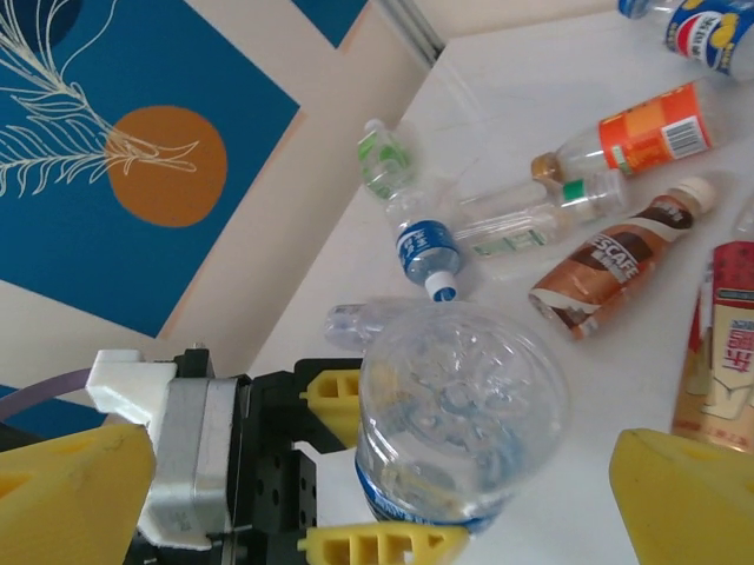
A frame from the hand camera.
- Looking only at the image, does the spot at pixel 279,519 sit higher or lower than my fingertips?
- lower
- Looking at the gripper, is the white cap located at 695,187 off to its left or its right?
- right
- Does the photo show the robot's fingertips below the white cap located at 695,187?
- yes
